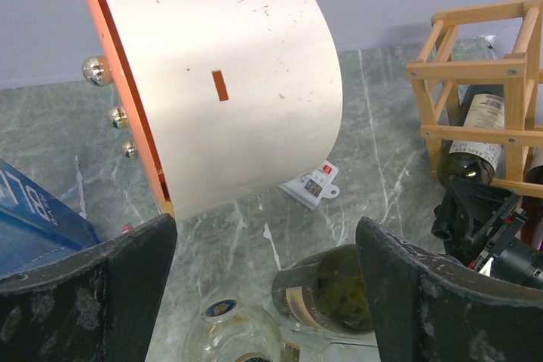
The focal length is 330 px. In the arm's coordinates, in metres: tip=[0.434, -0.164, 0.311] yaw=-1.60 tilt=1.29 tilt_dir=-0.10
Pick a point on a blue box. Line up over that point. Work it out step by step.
Blue box: pixel (5, 219)
Spot straight below the gripper: (217, 282)
Gap right in the picture ≈ -0.142 m
Gap up in the picture ≈ 0.011 m
Picture right, in the arm's axes = (cos(yaw), sin(yaw)) = (cos(-1.60), sin(-1.60)) = (-0.029, -1.000)
Picture up, in the arm's axes = (-sin(yaw), cos(yaw)) = (1.000, -0.029)
Move = gap right × picture right + gap up × picture up = -0.142 × (-0.029, -1.000) + 0.011 × (1.000, -0.029) = (0.015, 0.142) m
New position = tip + move = (0.434, -0.164) + (0.015, 0.142) = (0.449, -0.022) m
Length of the move = √(0.015² + 0.142²) = 0.143 m
Lined up to begin with (within 0.02 m)? 0.143 ≥ 0.02, so no
